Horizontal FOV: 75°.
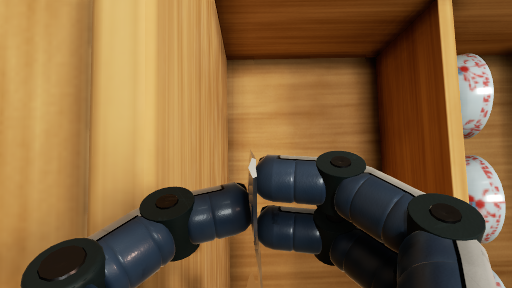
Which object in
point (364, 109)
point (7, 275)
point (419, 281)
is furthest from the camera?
point (364, 109)

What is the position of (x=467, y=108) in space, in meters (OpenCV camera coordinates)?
(0.303, -0.051, 0.481)

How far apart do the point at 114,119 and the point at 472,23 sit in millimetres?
570

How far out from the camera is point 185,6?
227 mm

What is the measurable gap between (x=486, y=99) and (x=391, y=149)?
0.533 feet

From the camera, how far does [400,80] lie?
54.9cm

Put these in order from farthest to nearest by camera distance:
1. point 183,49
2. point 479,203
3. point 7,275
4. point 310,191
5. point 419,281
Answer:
point 479,203
point 183,49
point 7,275
point 310,191
point 419,281

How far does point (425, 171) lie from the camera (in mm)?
477

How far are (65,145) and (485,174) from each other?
1.702 feet

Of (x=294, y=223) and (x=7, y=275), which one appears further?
(x=7, y=275)

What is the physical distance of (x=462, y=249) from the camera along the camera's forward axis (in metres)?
0.062

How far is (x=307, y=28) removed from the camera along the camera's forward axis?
1.709ft

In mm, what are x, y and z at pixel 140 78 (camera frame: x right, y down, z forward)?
(-51, -29, 147)

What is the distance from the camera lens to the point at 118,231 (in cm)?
8.4

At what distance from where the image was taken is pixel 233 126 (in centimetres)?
63.9

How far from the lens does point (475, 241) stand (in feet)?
0.212

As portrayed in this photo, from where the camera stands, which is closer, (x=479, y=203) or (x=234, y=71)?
(x=479, y=203)

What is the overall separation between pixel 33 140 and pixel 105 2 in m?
0.075

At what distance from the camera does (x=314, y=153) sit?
0.637 m

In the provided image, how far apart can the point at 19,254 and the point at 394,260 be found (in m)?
0.164

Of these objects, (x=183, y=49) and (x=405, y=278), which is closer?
(x=405, y=278)

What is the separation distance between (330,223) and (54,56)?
155 mm

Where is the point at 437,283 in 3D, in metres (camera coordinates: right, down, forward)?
(0.030, 0.023, 0.056)
